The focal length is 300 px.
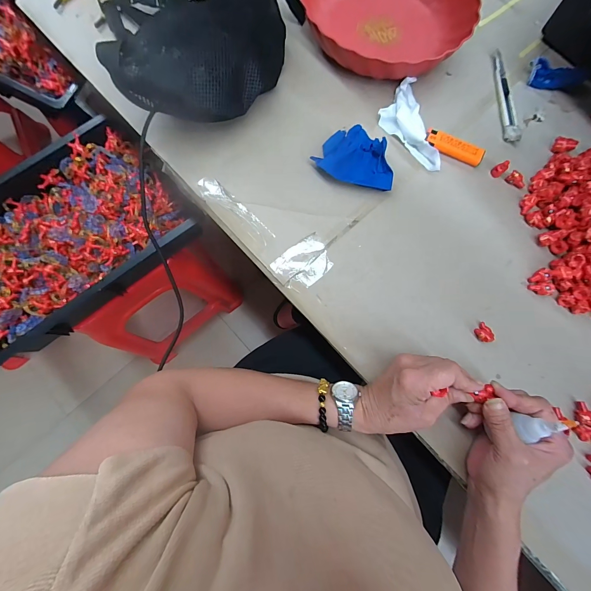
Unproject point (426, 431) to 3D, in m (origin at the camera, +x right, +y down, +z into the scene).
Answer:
(0.155, 0.160, 0.353)

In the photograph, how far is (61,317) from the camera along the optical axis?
0.552 meters

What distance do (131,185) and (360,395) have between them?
1.942ft

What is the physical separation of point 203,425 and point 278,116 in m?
0.412

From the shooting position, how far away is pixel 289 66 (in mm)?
438

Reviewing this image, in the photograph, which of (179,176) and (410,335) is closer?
(410,335)

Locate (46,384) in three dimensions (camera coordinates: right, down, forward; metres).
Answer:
(-0.853, 0.304, 1.026)

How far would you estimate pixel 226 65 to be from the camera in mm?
349

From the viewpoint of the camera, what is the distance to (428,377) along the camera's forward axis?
285 millimetres

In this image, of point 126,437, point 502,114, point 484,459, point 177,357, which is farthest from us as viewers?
point 177,357

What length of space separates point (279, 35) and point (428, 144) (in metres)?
0.247

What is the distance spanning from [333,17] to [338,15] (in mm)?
11

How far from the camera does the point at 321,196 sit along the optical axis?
402mm

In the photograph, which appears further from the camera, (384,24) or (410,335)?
(384,24)

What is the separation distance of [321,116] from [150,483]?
457mm

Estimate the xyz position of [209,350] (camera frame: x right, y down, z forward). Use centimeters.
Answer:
(-31.2, 19.9, 108.0)

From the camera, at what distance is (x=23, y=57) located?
0.615 meters

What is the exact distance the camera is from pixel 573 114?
0.434 metres

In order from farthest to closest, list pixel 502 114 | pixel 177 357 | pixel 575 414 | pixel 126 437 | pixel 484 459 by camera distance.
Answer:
pixel 177 357 → pixel 502 114 → pixel 575 414 → pixel 484 459 → pixel 126 437

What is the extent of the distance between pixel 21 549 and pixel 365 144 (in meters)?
0.459

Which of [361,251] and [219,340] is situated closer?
[361,251]

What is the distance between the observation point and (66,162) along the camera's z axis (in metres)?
0.605

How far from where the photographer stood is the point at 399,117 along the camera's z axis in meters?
0.413
